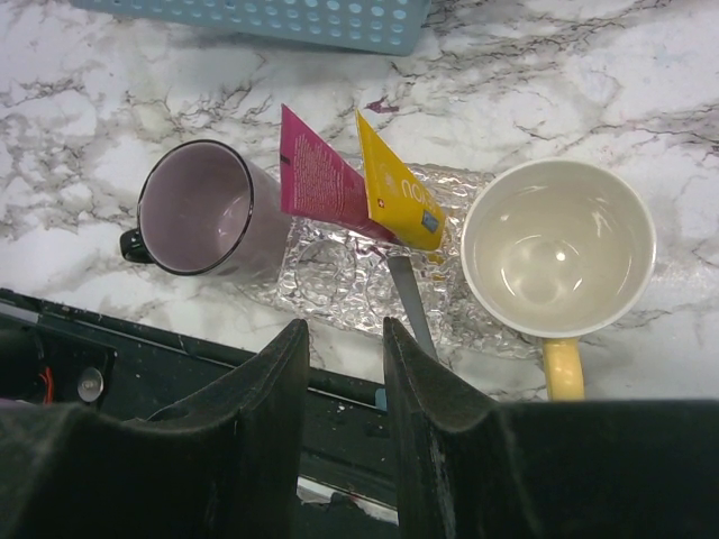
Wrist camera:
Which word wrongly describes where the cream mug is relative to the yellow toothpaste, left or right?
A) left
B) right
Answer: A)
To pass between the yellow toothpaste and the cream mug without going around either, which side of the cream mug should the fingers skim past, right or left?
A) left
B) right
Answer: A)
